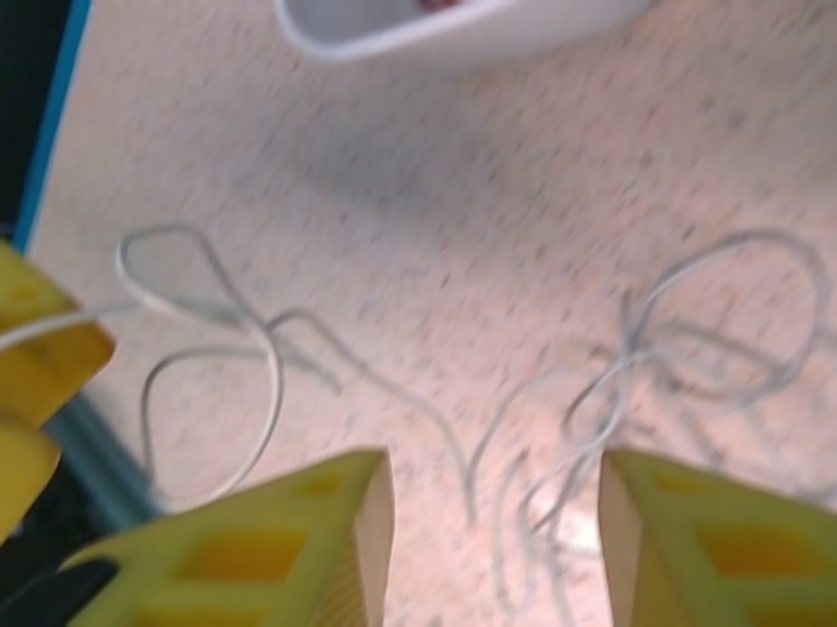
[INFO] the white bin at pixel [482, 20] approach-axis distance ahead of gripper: 149 millimetres.
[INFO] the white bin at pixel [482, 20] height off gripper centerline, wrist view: Up 34 millimetres.
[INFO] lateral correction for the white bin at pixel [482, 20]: Left 3 millimetres.
